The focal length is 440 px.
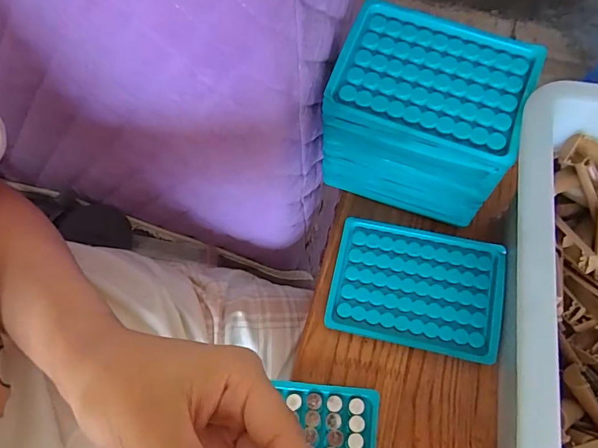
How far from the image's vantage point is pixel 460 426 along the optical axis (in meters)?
0.318

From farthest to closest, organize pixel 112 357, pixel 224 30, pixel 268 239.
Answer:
1. pixel 268 239
2. pixel 224 30
3. pixel 112 357

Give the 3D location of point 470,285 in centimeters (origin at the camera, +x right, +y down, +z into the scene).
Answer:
(13.7, 4.9, 34.7)

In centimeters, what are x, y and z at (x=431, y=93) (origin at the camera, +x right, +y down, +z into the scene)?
(9.0, -8.8, 29.8)

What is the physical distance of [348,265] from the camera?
1.181 ft

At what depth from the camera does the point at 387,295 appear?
0.350m

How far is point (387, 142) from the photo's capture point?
30.8cm

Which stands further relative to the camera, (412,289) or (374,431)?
(412,289)

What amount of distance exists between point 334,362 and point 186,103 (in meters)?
0.221

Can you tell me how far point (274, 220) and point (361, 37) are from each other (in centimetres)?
17.1

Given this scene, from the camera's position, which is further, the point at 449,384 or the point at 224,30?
the point at 449,384

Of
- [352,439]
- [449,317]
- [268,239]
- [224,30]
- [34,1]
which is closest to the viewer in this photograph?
[224,30]

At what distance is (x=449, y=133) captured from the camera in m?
0.288

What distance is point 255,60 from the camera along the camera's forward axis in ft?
0.851

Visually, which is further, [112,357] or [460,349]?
[460,349]

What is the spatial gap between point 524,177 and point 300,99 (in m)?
0.150

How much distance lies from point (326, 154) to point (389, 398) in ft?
0.645

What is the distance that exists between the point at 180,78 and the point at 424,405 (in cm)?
29.0

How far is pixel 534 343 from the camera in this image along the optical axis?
0.217 meters

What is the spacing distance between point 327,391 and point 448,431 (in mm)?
94

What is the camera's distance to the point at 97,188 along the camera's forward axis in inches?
17.62

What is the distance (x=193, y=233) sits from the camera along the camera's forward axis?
47.9 cm

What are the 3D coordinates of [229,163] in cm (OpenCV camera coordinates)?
(-5.3, -4.7, 34.2)
